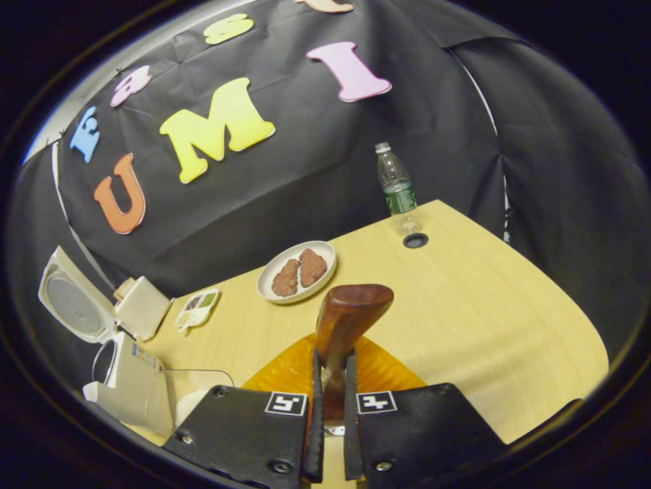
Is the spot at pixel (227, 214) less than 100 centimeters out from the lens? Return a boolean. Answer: true
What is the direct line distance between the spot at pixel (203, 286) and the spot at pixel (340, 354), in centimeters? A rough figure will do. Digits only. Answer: 77
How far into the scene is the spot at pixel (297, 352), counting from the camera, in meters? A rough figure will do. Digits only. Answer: 0.11
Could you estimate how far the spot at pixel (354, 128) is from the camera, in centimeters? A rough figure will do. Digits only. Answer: 53
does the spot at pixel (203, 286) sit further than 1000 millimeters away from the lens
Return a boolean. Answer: false
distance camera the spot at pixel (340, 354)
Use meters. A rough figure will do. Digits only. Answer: 0.10
